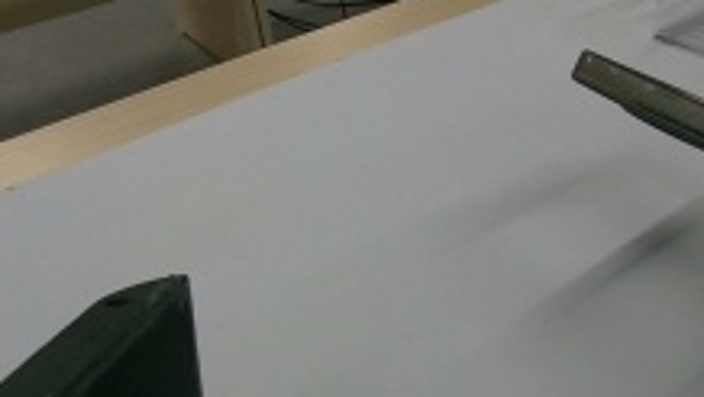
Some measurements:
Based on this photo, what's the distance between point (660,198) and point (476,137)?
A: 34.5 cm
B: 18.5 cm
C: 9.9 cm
C
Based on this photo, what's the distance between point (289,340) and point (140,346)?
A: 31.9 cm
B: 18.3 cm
B
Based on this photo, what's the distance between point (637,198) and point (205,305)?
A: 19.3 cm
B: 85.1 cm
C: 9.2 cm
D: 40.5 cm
A
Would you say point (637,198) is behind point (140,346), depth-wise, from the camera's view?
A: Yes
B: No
A
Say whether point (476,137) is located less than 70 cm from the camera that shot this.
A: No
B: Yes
B
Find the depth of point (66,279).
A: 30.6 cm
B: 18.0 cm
A
